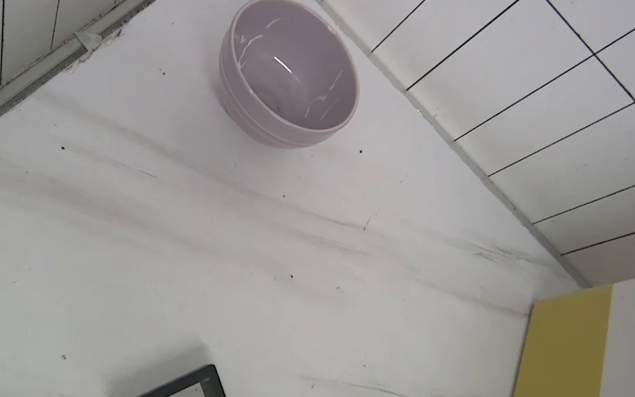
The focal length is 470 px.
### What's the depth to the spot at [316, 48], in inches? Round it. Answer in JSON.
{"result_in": 16}

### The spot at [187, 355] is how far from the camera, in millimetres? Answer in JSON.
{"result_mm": 296}

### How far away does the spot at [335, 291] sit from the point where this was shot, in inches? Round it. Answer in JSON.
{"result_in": 15}

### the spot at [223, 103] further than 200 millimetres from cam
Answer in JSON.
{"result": true}

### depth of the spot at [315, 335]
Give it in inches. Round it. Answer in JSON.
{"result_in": 14}

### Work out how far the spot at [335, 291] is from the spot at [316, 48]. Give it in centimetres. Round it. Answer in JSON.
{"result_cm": 19}

